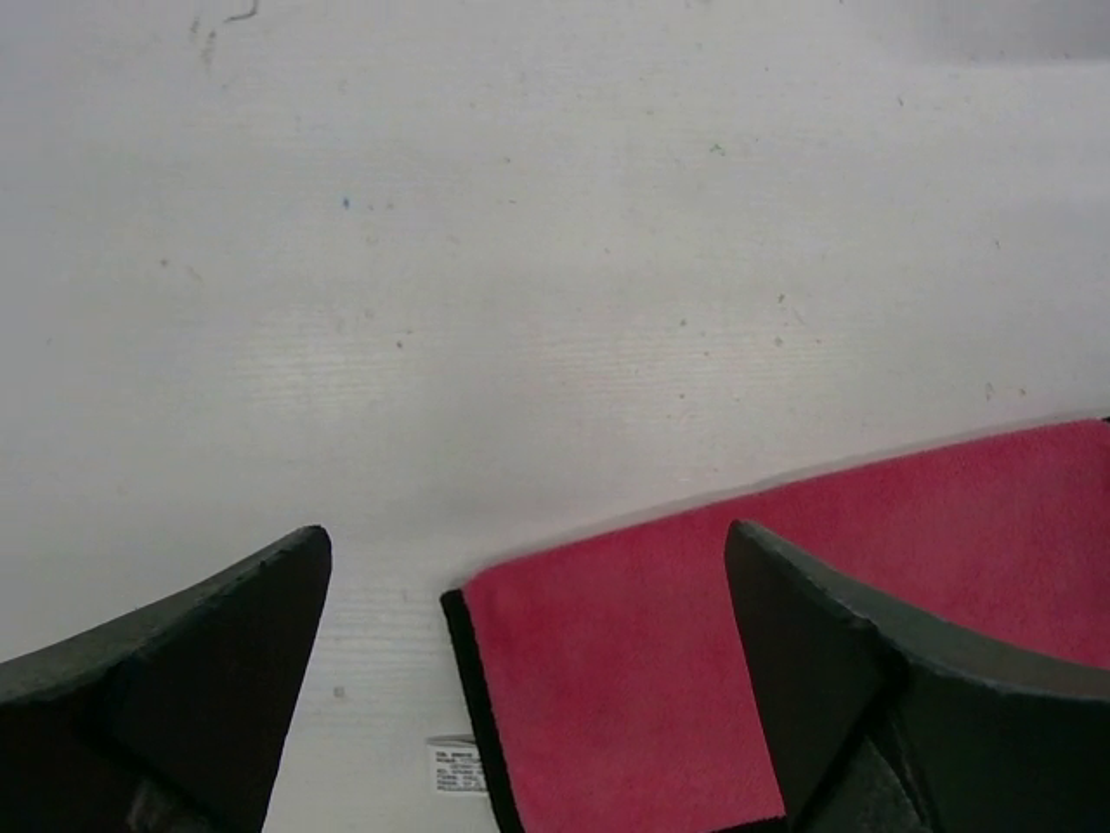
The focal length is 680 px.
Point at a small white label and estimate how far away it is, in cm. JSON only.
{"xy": [457, 764], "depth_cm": 27.5}
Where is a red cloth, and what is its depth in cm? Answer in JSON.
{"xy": [618, 684], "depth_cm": 26.9}
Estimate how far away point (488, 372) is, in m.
0.282
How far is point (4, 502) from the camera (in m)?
0.268
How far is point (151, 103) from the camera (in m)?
0.277
